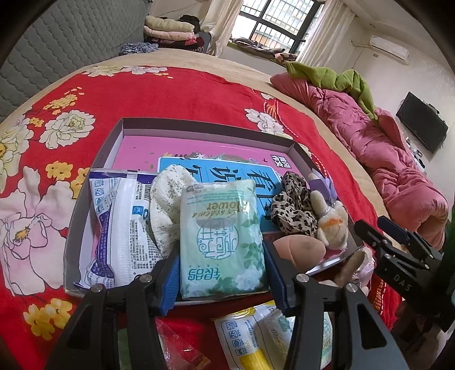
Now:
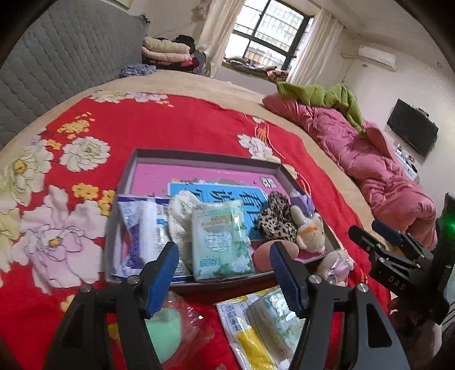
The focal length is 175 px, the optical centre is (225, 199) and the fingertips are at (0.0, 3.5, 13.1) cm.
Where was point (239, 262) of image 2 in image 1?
[247, 276]
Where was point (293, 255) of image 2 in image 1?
[318, 255]
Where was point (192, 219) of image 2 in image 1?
[181, 206]
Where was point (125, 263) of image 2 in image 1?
[91, 268]
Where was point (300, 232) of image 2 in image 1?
[322, 224]
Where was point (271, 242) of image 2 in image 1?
[289, 237]
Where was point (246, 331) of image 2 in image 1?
[251, 354]
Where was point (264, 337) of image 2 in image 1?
[274, 362]
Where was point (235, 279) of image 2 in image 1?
[240, 296]
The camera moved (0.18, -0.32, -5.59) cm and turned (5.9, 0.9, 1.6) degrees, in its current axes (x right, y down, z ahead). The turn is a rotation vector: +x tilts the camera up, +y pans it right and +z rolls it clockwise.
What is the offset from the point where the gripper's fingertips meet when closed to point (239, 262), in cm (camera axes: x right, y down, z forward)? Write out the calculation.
Same point in image 1: (247, 276)
Lens distortion: small
Corrected for the turn = (247, 276) rotated by (-5.9, -0.9, -1.6) degrees = (248, 298)
Parallax in y = 298 − 262 = 36 px
Pixels from centre = 298 − 199 = 99 px
Depth = (focal length × move down − pixels from centre × move ahead) ÷ parallax = (175 × (-0.32) − 99 × (-5.59)) ÷ 36 = (-56 − (-553.41)) ÷ 36 = 497.41 ÷ 36 = 13.8 cm
Right of the camera ≈ 1.1 cm
Down from the camera ≈ 5.3 cm
Offset = (right, down, depth) − fingertips = (1.1, 5.3, 13.8) − (0.0, 3.5, 13.1) = (1.1, 1.8, 0.7) cm
If I closed now, would that point be between the fingertips? no
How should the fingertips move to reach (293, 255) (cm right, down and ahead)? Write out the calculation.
Same point in image 1: (318, 255)
Lens distortion: too large to triangulate
Depth ≈ 17.7 cm
Right of the camera ≈ 7.5 cm
Down from the camera ≈ 6.2 cm
Offset = (right, down, depth) − fingertips = (7.5, 6.2, 17.7) − (0.0, 3.5, 13.1) = (7.5, 2.7, 4.6) cm
If I closed now, would that point be between the fingertips? no
